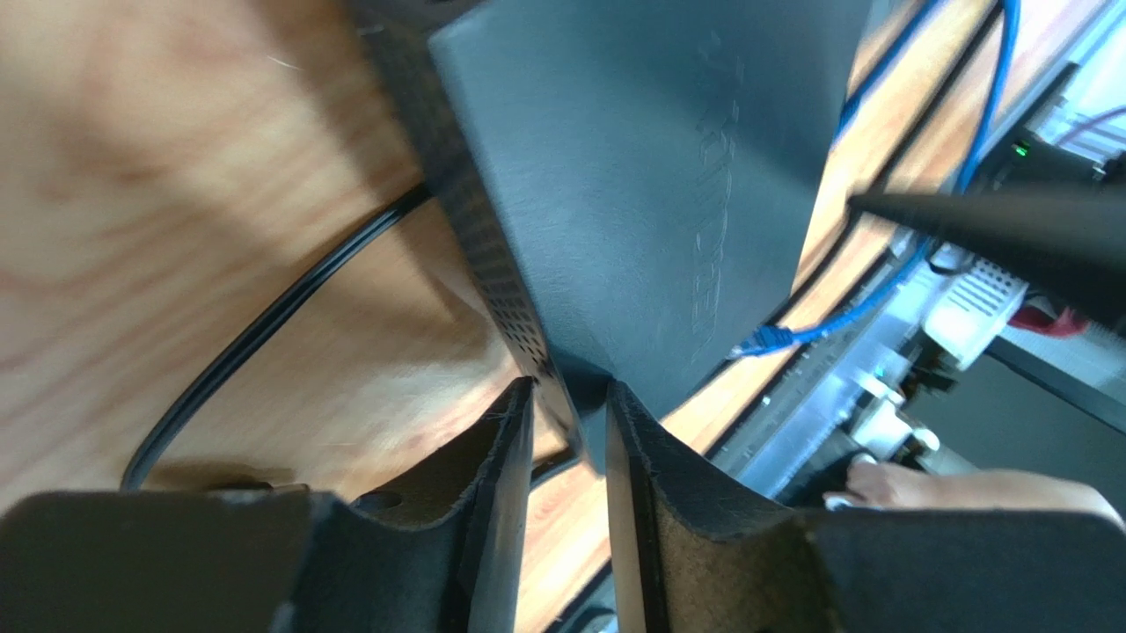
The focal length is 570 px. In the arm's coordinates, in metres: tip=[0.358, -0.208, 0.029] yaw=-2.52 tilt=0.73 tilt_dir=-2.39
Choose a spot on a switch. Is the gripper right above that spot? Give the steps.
Switch: pixel (634, 172)
Spot straight below the gripper: (567, 395)
Offset right in the picture ≈ 0.009 m
Offset up in the picture ≈ 0.066 m
Picture right, in the arm's axes = (cos(yaw), sin(yaw)) = (cos(-2.52), sin(-2.52)) = (-0.813, -0.582)
Picture up, in the arm's axes = (-sin(yaw), cos(yaw)) = (0.582, -0.813)
Move = offset right × picture right + offset up × picture up = 0.009 × (-0.813, -0.582) + 0.066 × (0.582, -0.813) = (0.031, -0.059) m
New position = tip + move = (0.358, -0.208) + (0.031, -0.059) = (0.389, -0.267) m
Length of the move = √(0.031² + (-0.059)²) = 0.067 m
Lined up (within 0.02 m)? 0.067 ≥ 0.02, so no
